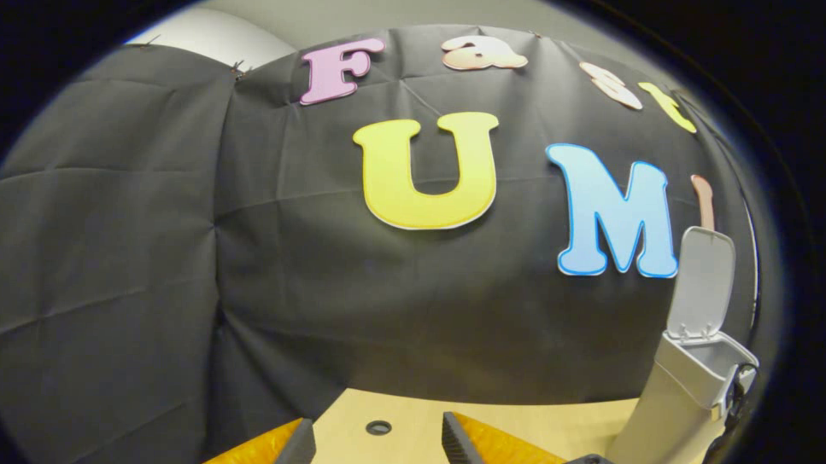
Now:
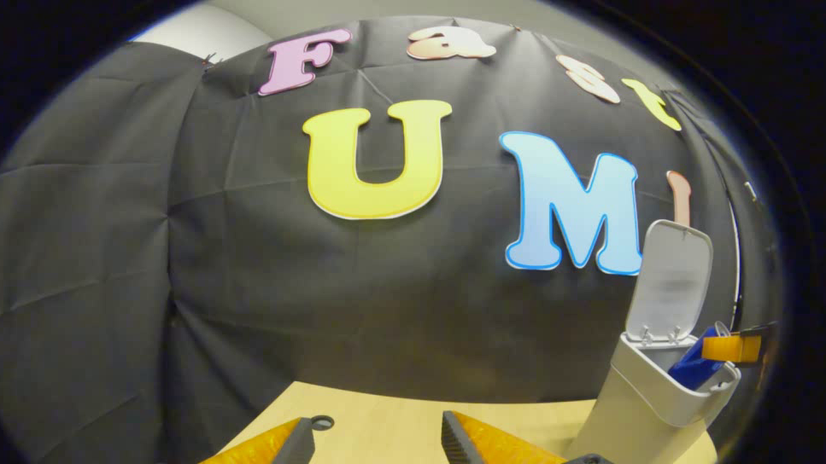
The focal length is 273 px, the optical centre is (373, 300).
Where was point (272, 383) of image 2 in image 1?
[324, 390]
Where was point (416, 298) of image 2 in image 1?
[474, 305]
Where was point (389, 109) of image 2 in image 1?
[439, 121]
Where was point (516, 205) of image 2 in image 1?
[565, 214]
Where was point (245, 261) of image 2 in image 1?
[301, 270]
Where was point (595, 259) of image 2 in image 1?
[636, 264]
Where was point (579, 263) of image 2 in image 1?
[622, 267]
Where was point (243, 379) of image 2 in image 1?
[293, 386]
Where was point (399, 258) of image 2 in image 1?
[458, 266]
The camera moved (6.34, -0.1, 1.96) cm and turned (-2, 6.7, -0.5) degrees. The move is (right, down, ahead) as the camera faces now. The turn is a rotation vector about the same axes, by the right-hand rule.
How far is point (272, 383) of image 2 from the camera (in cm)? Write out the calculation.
In image 1: (324, 390)
Lens distortion: too large to triangulate
Estimated depth ≈ 73.4 cm
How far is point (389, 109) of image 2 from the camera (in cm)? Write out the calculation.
In image 1: (439, 121)
Lens distortion: too large to triangulate
Estimated depth ≈ 49.8 cm
